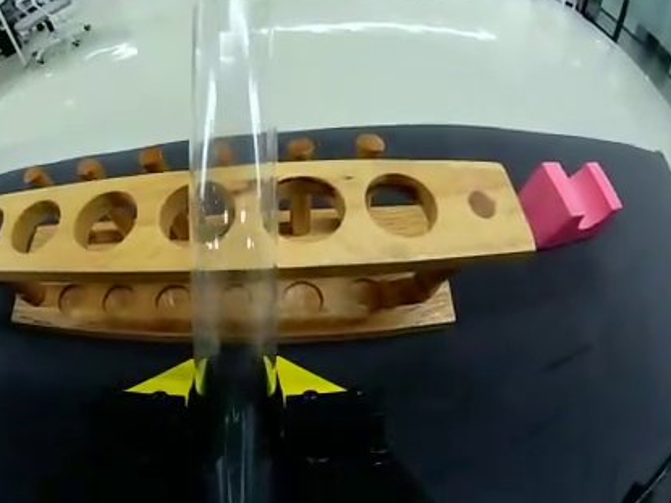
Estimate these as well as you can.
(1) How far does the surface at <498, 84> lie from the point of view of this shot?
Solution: About 179.0 cm.
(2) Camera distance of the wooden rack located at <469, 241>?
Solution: About 9.5 cm.
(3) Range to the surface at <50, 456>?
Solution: About 10.5 cm.
